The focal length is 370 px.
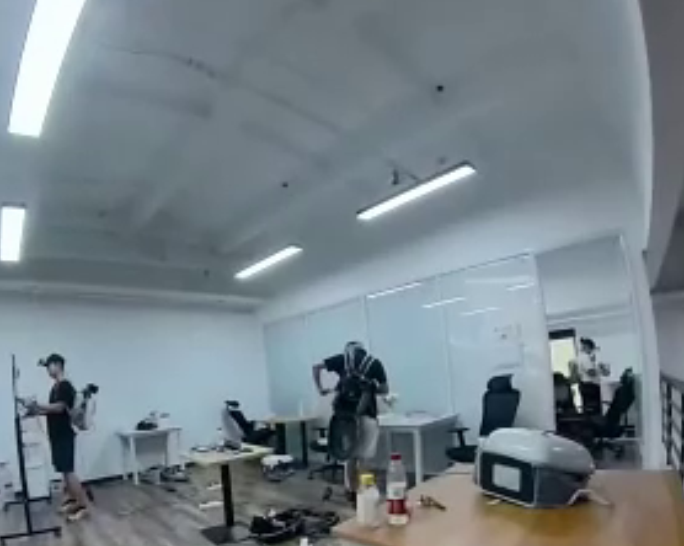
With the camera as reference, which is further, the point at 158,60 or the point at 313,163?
the point at 313,163

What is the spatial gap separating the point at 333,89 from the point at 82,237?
3771 mm

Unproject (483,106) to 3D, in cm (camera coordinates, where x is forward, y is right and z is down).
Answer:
(382.2, 141.8, -164.9)

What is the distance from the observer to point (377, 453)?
15.785 ft

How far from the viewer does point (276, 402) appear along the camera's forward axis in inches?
242.90

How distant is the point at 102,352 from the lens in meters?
4.57

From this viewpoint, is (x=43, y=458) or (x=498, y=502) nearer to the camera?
(x=498, y=502)

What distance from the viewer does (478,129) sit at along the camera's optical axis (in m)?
4.23

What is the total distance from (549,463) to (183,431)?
536.9 cm

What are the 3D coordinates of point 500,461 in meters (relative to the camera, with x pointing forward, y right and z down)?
(1.232, 0.599, 0.624)

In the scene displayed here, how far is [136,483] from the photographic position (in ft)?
13.20

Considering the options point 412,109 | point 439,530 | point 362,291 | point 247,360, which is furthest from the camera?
point 247,360

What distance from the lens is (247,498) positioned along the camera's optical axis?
3548 millimetres

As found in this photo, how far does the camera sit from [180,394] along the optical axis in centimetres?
524.8

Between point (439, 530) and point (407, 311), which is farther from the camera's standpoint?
point (407, 311)

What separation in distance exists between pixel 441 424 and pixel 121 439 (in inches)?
170.36

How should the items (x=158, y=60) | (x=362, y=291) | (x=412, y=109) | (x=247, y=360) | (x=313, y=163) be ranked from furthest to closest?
(x=247, y=360), (x=362, y=291), (x=313, y=163), (x=412, y=109), (x=158, y=60)

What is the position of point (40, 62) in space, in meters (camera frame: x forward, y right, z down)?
(1.397, -1.314, -1.127)

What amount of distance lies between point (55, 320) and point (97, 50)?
3.71 m

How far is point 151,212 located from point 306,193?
203.8 cm

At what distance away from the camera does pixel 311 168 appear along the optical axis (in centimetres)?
481.6

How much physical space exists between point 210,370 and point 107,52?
478.0 centimetres

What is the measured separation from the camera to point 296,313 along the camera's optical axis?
626.5cm
